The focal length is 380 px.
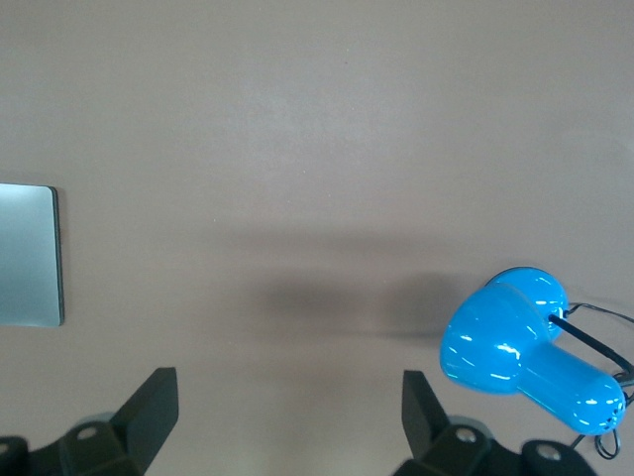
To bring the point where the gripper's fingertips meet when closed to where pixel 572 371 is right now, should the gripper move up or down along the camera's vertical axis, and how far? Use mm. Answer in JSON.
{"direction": "down", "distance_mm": 48}

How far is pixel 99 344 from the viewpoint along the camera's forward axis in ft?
1.94

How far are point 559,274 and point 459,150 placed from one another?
0.817 feet

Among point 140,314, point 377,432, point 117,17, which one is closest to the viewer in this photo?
point 117,17

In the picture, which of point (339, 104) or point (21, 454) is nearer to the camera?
point (21, 454)

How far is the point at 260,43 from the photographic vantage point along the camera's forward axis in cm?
52.0

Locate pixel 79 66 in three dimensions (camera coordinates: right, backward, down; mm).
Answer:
(-329, -521, -237)

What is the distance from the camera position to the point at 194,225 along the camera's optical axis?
1.839 feet

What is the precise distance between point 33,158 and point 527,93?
0.71m

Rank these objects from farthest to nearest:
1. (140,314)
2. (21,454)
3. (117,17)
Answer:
1. (140,314)
2. (117,17)
3. (21,454)

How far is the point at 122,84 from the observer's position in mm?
526

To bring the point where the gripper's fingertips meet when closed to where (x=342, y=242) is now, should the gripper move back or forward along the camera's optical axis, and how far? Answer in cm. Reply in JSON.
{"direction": "forward", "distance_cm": 40.5}

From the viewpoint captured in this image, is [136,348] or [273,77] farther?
[136,348]

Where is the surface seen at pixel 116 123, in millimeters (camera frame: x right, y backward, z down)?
(-285, -534, -163)

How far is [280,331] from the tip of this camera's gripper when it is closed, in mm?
438

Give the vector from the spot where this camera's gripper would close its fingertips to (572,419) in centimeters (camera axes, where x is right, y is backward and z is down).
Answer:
(21.3, -14.0, 8.5)

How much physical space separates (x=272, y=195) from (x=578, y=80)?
46.1 centimetres

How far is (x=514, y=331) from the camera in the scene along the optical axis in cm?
34.9

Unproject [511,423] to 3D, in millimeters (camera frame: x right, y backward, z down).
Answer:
(317, -627, 304)

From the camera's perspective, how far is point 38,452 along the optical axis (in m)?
0.10

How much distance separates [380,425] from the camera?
2.041 ft

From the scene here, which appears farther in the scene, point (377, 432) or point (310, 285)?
point (377, 432)

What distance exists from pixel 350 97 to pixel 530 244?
0.35 metres

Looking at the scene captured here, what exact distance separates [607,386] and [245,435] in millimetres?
517

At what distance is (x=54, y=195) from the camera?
21.45 inches

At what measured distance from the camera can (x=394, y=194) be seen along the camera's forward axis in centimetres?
55.8

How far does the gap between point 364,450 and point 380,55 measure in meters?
0.61
